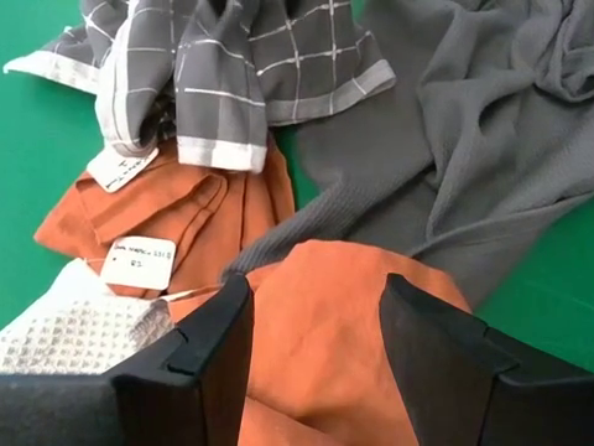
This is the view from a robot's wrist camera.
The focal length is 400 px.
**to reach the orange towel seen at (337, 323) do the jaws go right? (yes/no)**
yes

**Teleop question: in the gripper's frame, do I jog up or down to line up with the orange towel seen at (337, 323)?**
down

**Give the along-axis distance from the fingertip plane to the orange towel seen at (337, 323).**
6.4 centimeters

